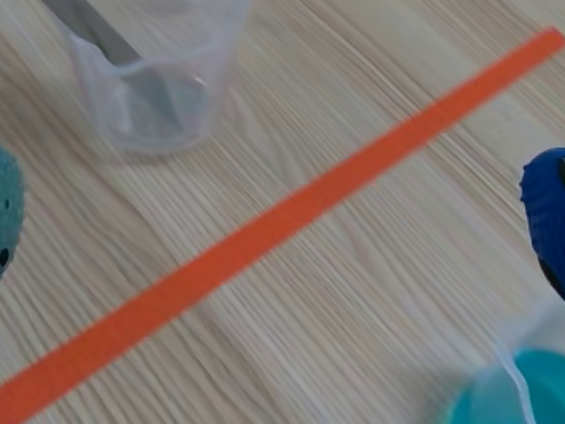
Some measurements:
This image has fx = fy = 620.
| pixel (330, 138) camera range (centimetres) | 36.9 |
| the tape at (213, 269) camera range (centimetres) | 32.0 |
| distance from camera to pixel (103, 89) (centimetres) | 29.2 |
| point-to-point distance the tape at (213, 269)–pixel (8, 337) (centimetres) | 9.6 |
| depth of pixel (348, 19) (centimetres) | 42.1 |
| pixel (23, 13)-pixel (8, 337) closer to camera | pixel (8, 337) |
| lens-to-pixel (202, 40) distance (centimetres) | 39.5 |
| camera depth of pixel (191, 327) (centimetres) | 30.5 |
